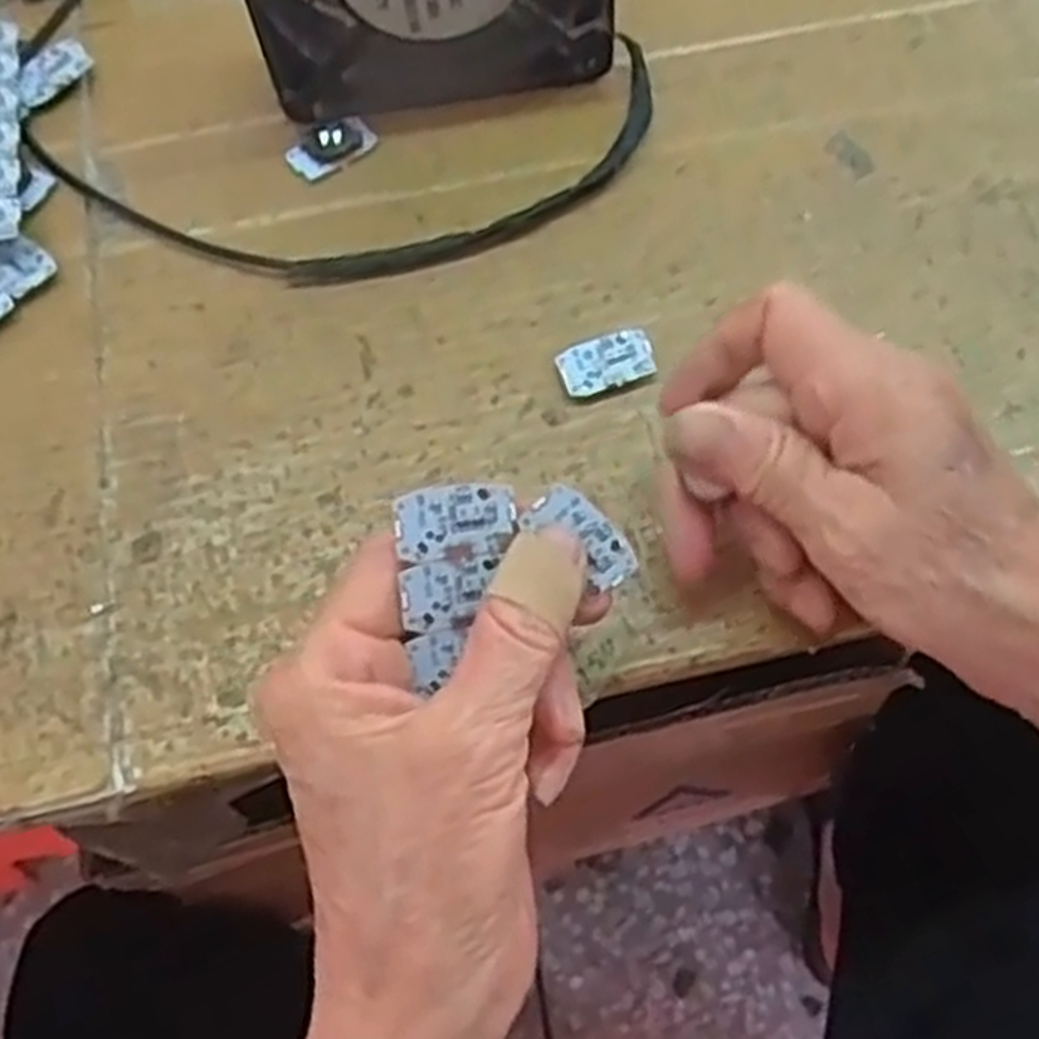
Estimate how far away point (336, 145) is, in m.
0.393
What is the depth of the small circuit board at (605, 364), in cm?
36.1
